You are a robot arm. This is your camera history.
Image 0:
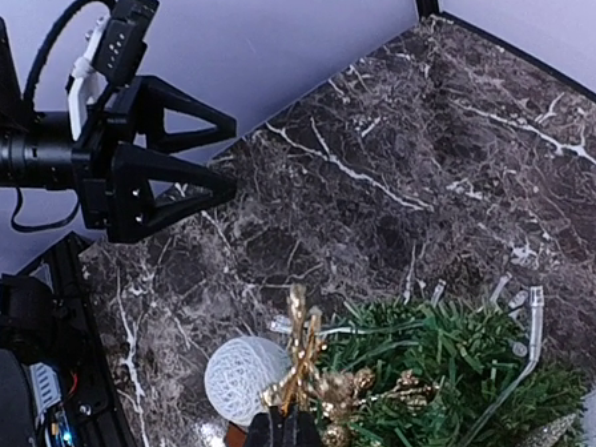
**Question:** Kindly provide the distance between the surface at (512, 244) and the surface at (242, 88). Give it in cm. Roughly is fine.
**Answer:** 45

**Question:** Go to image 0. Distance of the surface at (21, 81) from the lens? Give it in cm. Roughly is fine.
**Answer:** 49

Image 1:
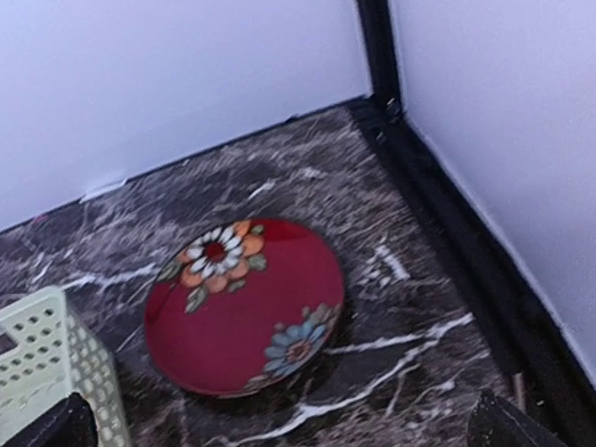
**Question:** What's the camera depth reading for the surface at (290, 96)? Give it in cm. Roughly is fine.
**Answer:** 52

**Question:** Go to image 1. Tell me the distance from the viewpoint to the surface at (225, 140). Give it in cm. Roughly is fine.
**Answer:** 54

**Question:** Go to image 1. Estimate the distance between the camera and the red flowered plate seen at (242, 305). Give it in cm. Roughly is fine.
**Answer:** 34

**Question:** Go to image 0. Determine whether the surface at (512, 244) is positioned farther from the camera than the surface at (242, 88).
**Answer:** nope

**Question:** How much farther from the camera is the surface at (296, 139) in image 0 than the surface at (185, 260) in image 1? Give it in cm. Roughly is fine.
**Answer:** 25

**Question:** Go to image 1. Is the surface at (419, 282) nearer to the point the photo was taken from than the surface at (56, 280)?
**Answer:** yep

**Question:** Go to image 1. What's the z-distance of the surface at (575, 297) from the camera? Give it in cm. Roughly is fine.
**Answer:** 27

